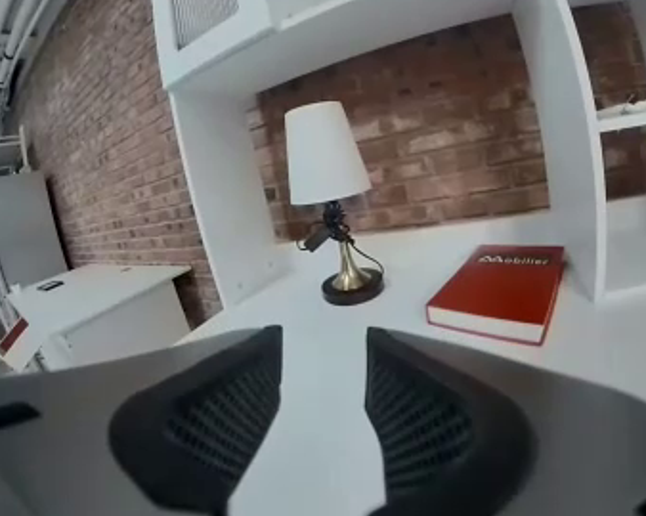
<question>Can you measure the red book located at (495, 295) to the lamp located at (329, 199), in centimeters? A rough figure will do.</question>
<answer>About 30 cm.</answer>
<question>Depth to the point at (530, 289), please. Use centimeters. A rough figure will do.</question>
<answer>About 39 cm.</answer>
<question>Depth of the lamp located at (329, 199) from the viewer, in centimeters? A rough figure will do.</question>
<answer>About 48 cm.</answer>
<question>Estimate depth: the red book located at (495, 295). Use centimeters. A rough figure will do.</question>
<answer>About 41 cm.</answer>
